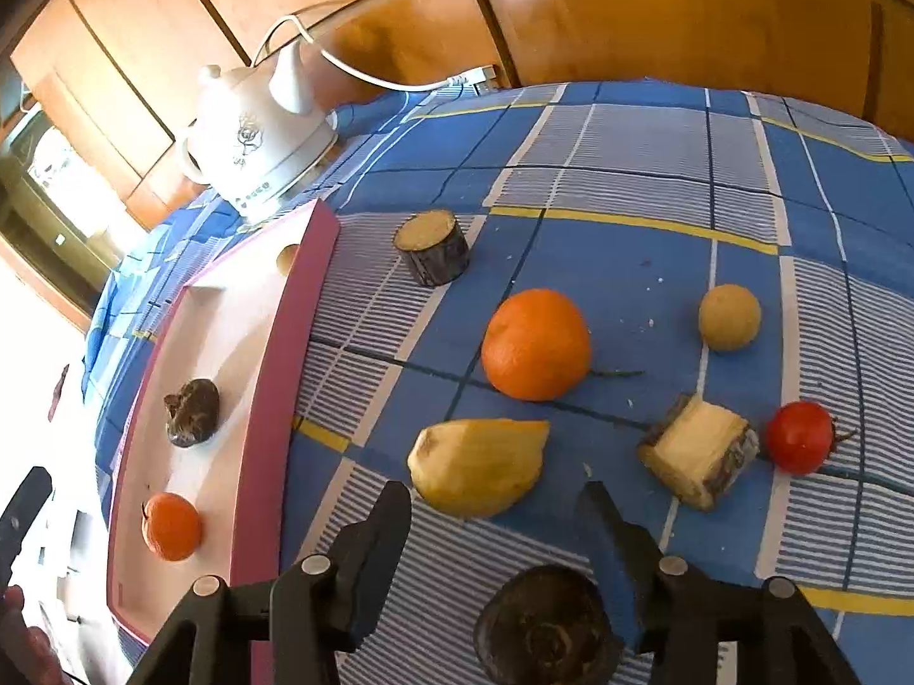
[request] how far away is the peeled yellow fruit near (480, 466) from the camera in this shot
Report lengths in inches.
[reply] 4.1 inches
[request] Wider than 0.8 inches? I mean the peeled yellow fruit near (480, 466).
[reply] yes
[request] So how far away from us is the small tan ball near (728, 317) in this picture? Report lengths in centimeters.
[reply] 12.6 centimeters
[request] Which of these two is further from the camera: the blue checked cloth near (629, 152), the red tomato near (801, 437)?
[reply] the blue checked cloth
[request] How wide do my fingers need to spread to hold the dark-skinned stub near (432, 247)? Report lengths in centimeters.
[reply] 3.4 centimeters
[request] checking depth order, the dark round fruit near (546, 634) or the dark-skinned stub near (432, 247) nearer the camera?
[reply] the dark round fruit
